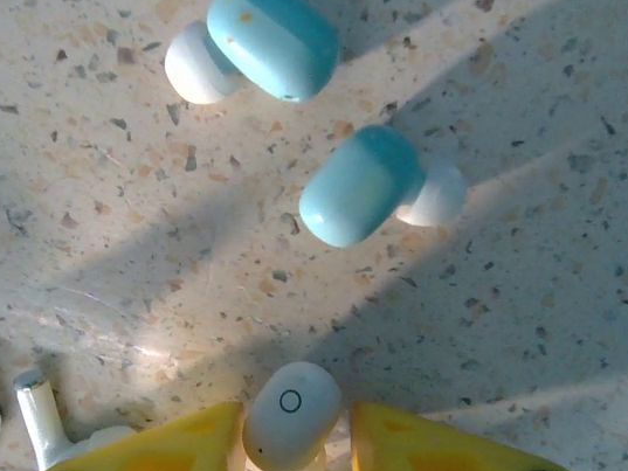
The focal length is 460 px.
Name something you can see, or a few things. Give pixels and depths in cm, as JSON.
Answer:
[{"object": "white earbud", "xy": [290, 407], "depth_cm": 8.4}, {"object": "table", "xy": [91, 228], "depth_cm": 8.7}]

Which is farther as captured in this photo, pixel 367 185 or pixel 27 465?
pixel 27 465

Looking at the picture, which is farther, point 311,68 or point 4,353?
point 4,353

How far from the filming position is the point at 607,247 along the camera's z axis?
8.8 centimetres

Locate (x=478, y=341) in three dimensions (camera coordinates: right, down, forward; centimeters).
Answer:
(3.3, 2.1, 9.2)

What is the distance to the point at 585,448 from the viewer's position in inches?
3.81

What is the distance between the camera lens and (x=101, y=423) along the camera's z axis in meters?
0.10

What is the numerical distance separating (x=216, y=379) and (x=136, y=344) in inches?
0.72

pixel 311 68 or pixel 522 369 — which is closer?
pixel 311 68

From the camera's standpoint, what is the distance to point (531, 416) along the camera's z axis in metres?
0.10

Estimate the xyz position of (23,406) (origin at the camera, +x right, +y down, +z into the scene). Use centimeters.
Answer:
(-6.0, 3.5, 9.0)

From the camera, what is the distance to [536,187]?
8.5cm

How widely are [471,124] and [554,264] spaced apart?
0.03 meters

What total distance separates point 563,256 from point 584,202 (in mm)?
10

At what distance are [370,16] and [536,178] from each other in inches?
1.62

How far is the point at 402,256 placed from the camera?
0.289ft

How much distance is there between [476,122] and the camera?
0.08 meters

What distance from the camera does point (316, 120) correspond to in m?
0.08
